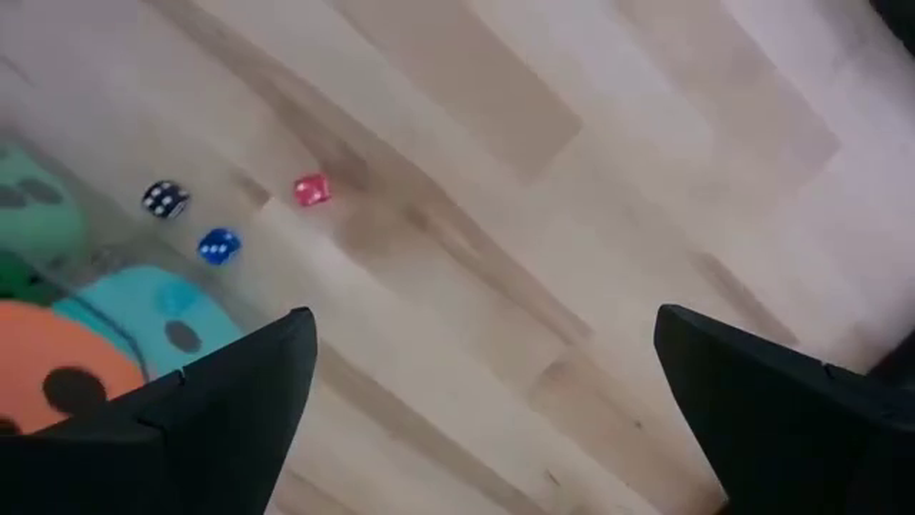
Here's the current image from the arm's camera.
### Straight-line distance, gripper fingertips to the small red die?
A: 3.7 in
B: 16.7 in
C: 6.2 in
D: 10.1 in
C

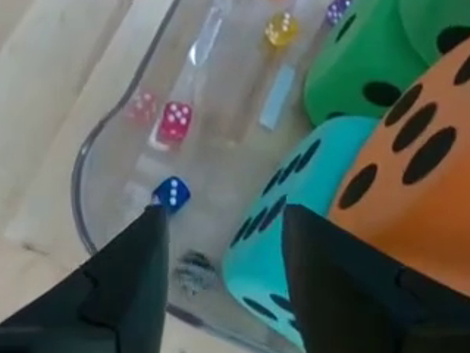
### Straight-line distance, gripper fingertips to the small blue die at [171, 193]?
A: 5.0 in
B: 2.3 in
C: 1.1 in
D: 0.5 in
A

